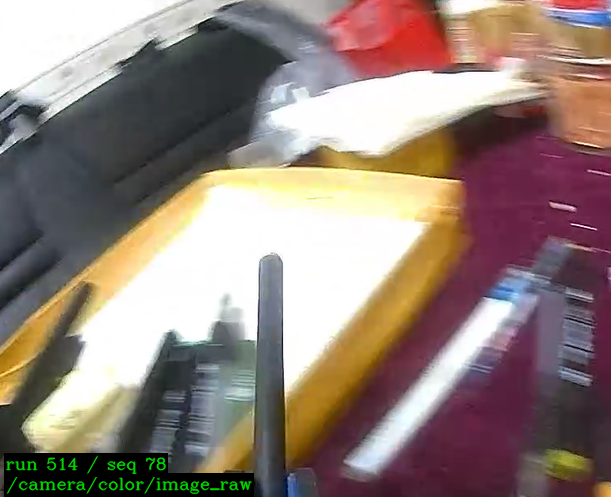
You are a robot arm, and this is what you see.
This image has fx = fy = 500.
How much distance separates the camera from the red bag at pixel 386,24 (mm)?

1133

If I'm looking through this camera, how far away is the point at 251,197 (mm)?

422

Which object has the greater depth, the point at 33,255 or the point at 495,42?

point at 33,255

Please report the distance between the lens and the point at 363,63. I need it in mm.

1159

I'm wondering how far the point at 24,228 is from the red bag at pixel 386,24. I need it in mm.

970

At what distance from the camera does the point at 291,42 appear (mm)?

1316

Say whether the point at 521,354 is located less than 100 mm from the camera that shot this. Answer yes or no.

No

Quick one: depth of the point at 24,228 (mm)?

1026

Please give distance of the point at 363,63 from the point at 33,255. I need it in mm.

892

